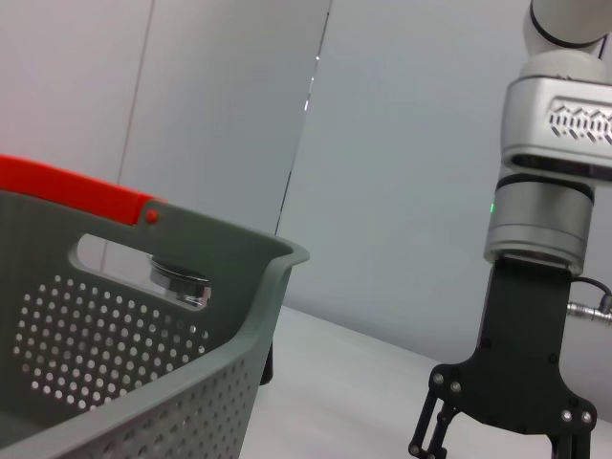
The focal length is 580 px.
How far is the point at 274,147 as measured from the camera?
2.822ft

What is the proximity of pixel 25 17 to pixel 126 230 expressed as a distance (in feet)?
0.603

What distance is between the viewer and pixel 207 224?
0.374m

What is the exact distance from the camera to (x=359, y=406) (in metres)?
0.604

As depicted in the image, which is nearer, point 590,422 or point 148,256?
point 590,422

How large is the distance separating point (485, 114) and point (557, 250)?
0.533m

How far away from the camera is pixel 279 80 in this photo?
816mm

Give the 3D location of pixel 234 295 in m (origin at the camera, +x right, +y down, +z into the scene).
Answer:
(-0.041, 0.039, 0.366)

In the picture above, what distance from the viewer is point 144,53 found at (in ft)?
1.844

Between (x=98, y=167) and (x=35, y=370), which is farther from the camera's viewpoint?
(x=98, y=167)

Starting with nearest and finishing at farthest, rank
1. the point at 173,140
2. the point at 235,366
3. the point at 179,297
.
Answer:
the point at 235,366
the point at 179,297
the point at 173,140

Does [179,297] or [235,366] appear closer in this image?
[235,366]

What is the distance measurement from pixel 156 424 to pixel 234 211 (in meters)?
0.601

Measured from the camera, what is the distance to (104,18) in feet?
1.659

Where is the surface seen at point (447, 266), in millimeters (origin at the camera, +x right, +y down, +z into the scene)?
(218, 49, 866)

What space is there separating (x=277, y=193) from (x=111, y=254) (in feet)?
1.202

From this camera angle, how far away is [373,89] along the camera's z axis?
0.876 meters

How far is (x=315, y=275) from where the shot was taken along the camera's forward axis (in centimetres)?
92.0

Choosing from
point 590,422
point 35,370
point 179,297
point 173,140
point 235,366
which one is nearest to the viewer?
point 235,366

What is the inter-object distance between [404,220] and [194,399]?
2.210ft

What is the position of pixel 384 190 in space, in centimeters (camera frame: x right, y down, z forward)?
(12.9, -6.5, 88.2)

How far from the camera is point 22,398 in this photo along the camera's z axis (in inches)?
16.45

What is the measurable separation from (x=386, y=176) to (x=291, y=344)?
0.304m
